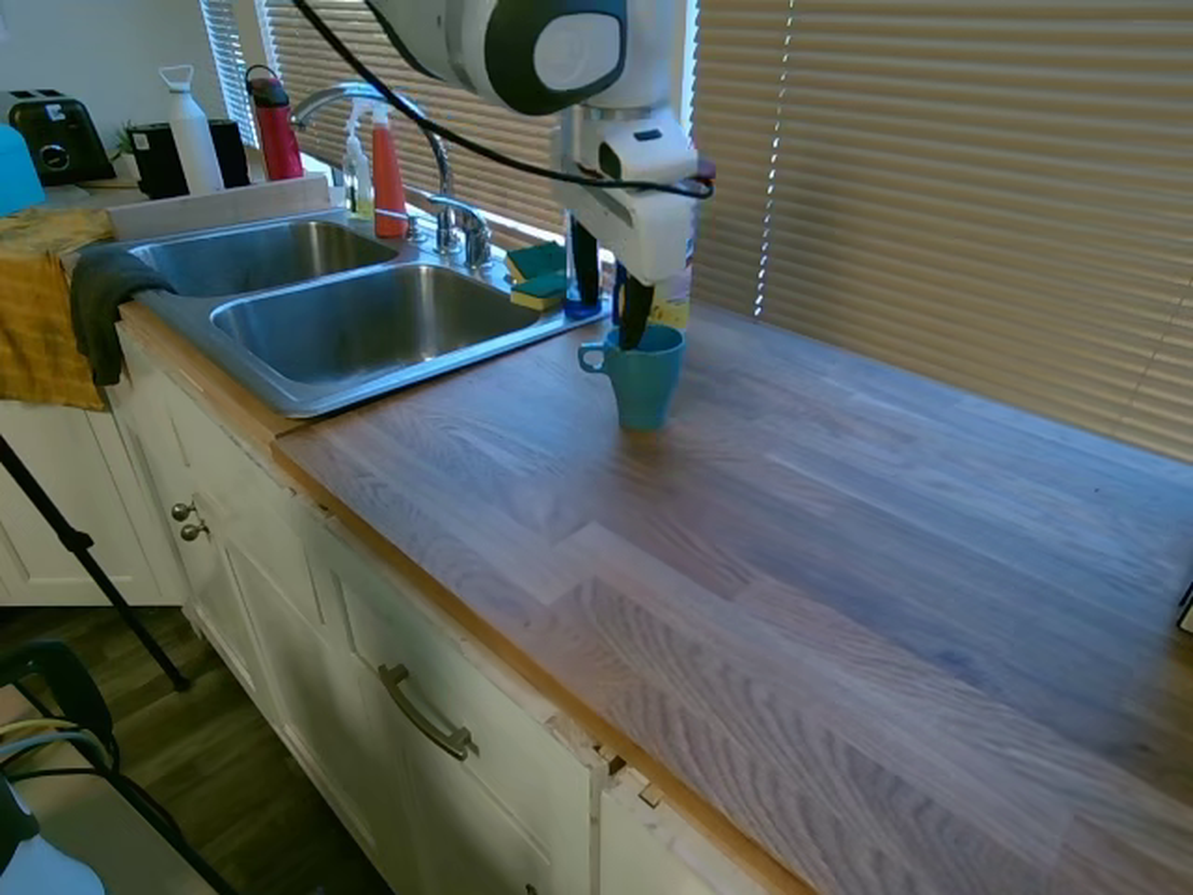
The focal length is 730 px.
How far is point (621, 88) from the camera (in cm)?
53.7
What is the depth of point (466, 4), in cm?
46.2
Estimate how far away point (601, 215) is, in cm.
62.5
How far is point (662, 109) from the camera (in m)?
0.563
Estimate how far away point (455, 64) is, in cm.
49.6
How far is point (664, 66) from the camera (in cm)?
55.0
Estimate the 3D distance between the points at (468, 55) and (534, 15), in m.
0.054
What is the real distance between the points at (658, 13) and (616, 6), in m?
0.054
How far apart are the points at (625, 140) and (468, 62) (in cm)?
12.6
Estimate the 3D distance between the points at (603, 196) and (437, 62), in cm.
16.7
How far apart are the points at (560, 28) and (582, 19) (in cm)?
1.7
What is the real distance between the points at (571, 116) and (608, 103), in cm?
3.6
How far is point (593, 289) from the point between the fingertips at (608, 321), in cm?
4.2
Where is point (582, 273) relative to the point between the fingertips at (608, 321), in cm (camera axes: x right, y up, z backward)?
-2.6, 4.8, 0.1
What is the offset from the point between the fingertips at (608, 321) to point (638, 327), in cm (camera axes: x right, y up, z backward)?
2.7, -1.3, 4.8
